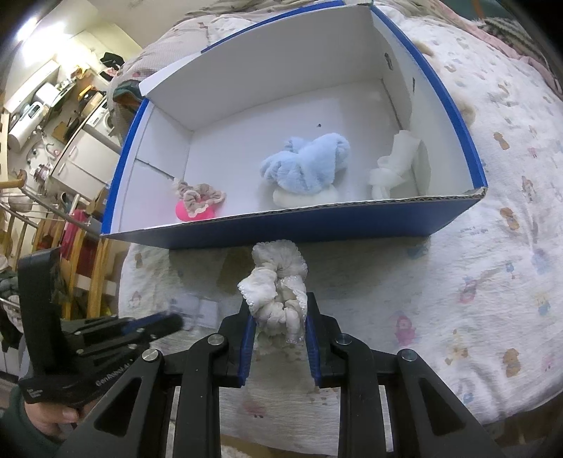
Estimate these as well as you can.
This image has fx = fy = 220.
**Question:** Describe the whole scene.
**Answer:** A black gripper holds a white bunched fabric item over a pale cloth with small colored prints. Behind it is an open box with blue edges and a white interior, holding a few soft items. A cluttered room with wooden chairs is visible at the upper left, and a hand is at the lower left beside a black device.

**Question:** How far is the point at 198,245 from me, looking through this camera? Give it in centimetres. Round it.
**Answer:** ~23 centimetres

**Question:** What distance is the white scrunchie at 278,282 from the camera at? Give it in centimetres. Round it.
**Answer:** ~12 centimetres

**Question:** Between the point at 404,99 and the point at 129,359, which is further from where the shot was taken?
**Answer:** The point at 404,99

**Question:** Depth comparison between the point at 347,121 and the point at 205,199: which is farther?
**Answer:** The point at 205,199

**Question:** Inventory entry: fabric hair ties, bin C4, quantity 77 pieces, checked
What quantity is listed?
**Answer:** The listed quantity is 77 pieces.

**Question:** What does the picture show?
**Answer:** A gripper holds a bunched white fabric item in front of an open box with a few soft items inside, on a patterned cloth.

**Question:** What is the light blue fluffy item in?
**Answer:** It is in the open box with the white interior.

